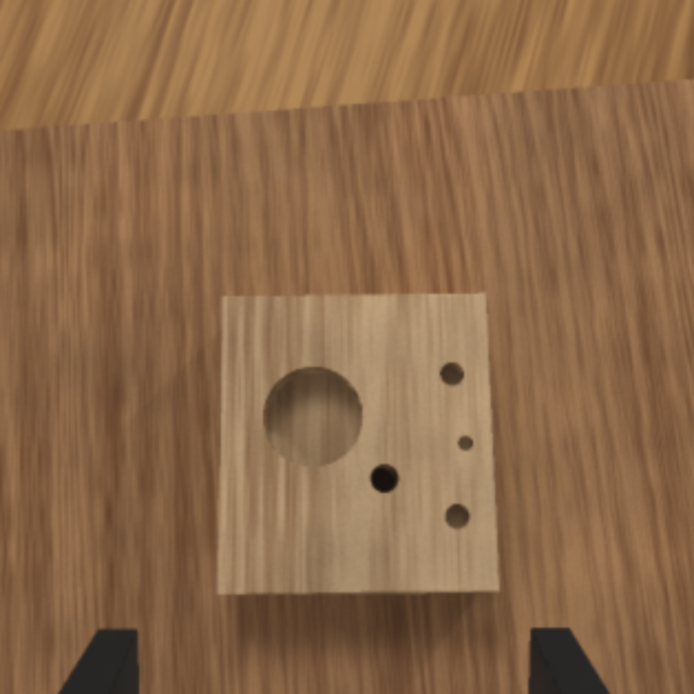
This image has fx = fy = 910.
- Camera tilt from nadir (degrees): 10°
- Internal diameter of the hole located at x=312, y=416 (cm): 3 cm
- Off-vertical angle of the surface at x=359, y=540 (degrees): 90°
